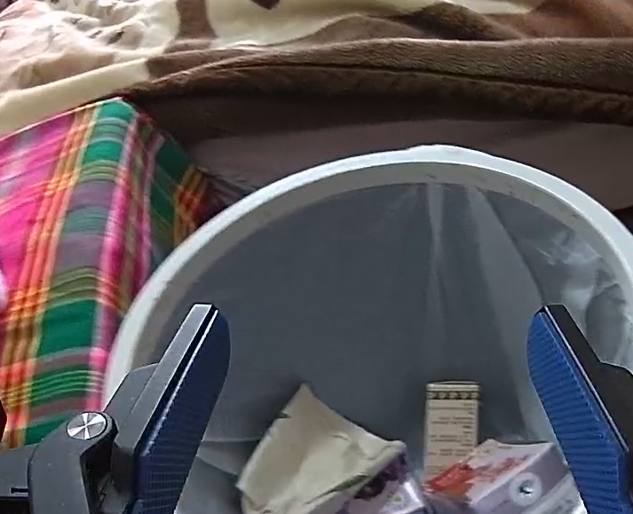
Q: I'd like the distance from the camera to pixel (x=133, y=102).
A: about 511 millimetres
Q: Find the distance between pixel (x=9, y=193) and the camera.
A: about 396 millimetres
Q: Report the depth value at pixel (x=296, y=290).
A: about 315 millimetres
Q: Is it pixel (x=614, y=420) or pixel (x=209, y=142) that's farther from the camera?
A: pixel (x=209, y=142)
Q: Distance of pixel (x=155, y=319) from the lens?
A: about 260 millimetres
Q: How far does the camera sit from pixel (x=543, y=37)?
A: about 490 millimetres
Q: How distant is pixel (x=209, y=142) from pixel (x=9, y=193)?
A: about 208 millimetres
